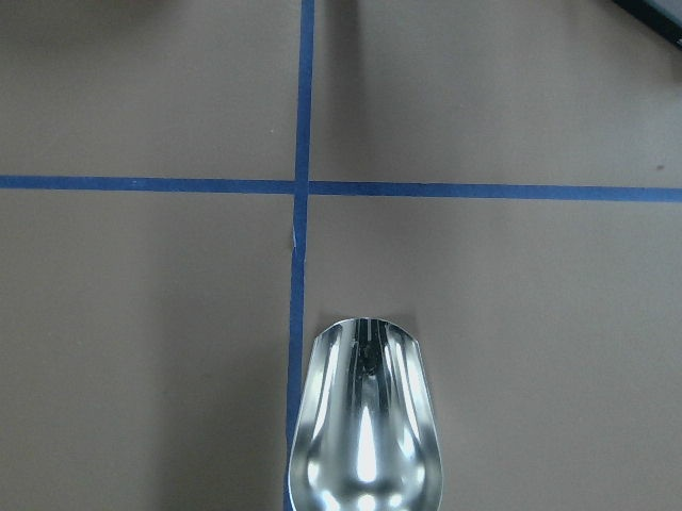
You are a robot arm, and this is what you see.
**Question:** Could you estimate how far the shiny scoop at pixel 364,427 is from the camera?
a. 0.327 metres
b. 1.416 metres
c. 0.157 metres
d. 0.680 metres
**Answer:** a

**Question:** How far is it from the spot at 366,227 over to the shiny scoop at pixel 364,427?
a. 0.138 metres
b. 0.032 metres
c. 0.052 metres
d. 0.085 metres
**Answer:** a

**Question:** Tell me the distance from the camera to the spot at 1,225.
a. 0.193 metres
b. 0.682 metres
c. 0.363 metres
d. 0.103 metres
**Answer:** c

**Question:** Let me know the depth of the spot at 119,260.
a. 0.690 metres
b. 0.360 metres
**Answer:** b

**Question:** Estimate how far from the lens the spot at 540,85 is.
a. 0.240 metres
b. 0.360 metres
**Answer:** b

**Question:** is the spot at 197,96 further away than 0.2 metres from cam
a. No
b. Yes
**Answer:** b

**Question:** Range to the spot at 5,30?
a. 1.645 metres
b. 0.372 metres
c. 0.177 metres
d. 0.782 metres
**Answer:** b

